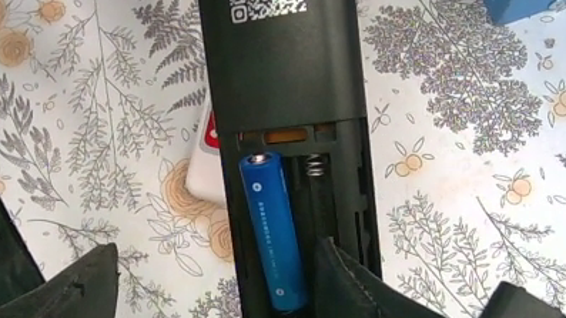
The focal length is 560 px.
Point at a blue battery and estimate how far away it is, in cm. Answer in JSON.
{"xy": [260, 168], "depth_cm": 13.7}
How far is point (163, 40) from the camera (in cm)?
38.2
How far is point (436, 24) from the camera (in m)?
0.348
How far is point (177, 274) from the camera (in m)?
0.345
